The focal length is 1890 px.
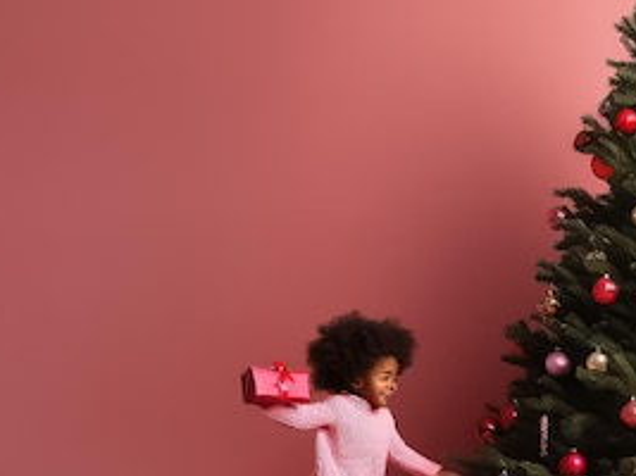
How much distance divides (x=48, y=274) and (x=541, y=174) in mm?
1484

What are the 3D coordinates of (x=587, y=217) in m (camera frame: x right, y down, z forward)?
(0.70, -0.05, 4.88)

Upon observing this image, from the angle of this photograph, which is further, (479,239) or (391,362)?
(479,239)

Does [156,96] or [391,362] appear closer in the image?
[391,362]

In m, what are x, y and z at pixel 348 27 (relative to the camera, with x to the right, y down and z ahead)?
(0.09, -0.63, 5.68)

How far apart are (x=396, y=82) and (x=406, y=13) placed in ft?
0.69

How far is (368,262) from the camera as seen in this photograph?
560 centimetres

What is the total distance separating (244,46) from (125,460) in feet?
4.18

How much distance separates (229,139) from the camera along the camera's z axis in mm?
5659

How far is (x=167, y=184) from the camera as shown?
5.65 m

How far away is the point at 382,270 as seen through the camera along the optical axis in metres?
5.59

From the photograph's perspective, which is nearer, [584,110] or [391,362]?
[391,362]

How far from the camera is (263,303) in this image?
18.4 feet

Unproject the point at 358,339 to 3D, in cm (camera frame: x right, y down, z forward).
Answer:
(10, 25, 473)

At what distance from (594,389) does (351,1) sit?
5.23 ft

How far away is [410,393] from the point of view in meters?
5.55

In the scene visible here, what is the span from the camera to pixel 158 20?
571 cm

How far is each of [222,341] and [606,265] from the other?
1.39m

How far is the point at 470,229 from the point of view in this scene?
5.60 metres

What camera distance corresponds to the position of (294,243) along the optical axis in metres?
5.62

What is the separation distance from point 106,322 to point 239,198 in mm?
533
